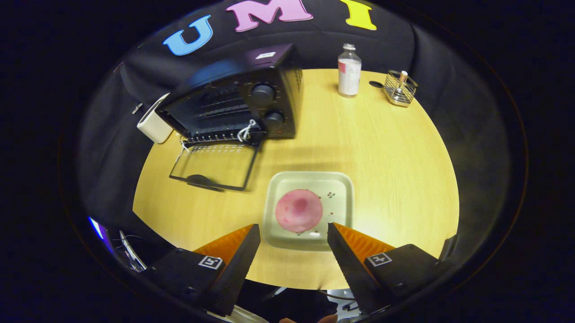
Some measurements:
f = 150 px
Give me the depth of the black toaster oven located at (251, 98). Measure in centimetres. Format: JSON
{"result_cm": 20.6}
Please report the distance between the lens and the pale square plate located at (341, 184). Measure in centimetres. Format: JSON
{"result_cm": 26.6}
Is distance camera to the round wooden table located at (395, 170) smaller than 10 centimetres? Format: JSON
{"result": false}
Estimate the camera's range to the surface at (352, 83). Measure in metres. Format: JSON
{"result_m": 0.318}
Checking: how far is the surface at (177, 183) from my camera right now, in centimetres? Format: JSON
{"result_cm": 35.3}
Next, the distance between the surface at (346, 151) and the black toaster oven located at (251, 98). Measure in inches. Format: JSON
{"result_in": 8.6}
